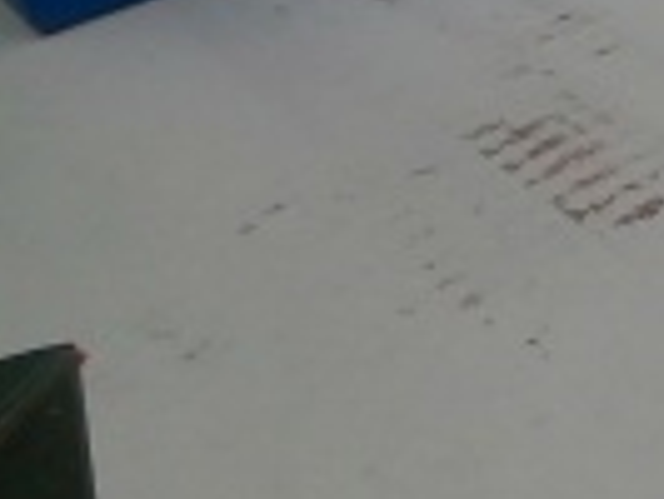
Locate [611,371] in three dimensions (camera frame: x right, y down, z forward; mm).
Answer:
(57, 25, 215)

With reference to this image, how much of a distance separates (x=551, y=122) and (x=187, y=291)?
0.355 ft

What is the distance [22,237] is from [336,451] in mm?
134

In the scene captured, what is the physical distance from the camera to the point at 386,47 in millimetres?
356

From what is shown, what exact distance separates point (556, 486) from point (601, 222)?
0.272 ft

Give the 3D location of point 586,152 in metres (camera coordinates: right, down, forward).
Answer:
(0.068, -0.026, 0.283)

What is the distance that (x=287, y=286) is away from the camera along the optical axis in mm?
265

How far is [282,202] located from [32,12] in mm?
167

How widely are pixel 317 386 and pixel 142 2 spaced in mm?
238

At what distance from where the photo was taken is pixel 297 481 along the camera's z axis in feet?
0.70

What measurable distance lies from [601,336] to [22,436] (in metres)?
0.16

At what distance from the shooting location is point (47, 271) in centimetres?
29.5

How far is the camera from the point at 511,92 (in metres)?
0.32

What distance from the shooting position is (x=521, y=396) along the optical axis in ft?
0.71

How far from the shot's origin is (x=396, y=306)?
0.816 feet

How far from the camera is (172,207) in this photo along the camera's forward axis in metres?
0.31

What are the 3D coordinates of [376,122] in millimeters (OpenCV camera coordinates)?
(14, -36, 318)

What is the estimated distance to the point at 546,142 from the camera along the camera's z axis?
0.952 feet
